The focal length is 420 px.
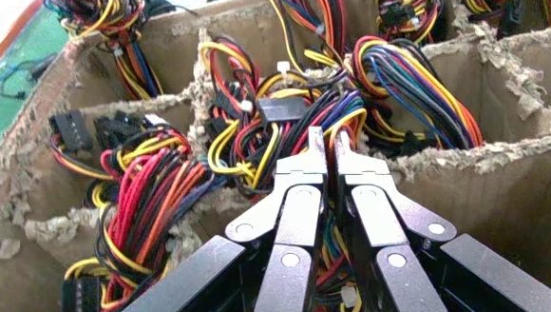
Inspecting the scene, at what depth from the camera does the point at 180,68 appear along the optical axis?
336 mm

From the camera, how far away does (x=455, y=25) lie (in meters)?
0.266

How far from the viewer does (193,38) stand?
32.2 cm

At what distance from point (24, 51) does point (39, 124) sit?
10.241ft

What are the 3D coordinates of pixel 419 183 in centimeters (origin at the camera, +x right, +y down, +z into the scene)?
(6.7, 1.3, 18.9)

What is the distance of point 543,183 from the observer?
0.611 ft

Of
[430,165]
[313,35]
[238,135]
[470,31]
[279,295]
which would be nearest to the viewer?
[279,295]

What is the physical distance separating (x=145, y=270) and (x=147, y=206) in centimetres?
2.8

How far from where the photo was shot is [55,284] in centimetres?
24.5

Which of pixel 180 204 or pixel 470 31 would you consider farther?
pixel 470 31

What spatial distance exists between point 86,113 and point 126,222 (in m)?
0.122

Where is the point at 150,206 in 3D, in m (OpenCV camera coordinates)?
(-0.056, 0.023, 0.191)

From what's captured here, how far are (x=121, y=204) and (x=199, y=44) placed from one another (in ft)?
0.528

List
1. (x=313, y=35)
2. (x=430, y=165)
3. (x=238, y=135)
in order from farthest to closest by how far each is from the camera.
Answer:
1. (x=313, y=35)
2. (x=238, y=135)
3. (x=430, y=165)

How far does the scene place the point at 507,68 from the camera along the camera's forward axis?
0.215m

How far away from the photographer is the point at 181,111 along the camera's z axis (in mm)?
272

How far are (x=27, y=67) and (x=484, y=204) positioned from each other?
308.3cm

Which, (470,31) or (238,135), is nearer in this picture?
(238,135)

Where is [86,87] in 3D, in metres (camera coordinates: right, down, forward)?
(-0.141, -0.052, 0.317)

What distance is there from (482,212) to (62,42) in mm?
3132

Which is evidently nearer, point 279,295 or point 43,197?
point 279,295

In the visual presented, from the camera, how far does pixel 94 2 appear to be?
265 mm

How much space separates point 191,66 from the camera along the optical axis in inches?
13.19
